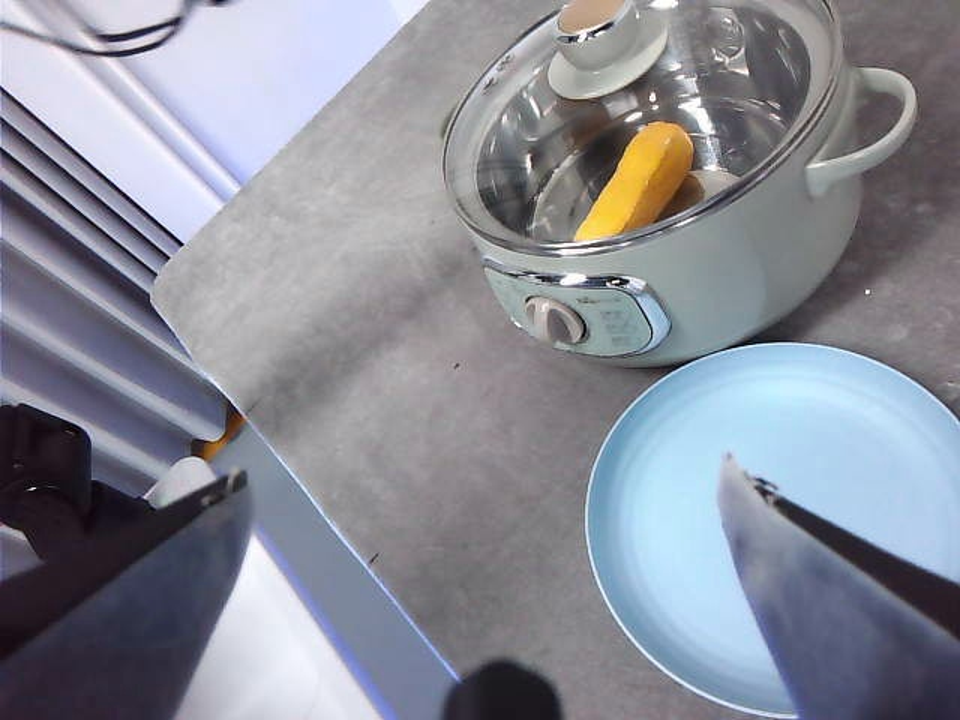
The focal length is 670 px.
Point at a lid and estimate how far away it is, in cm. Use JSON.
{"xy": [744, 74], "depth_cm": 46.0}
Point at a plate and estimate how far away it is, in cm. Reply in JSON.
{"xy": [828, 423], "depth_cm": 38.4}
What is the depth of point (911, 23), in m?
0.531
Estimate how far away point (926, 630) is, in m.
0.079
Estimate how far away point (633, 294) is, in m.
0.370
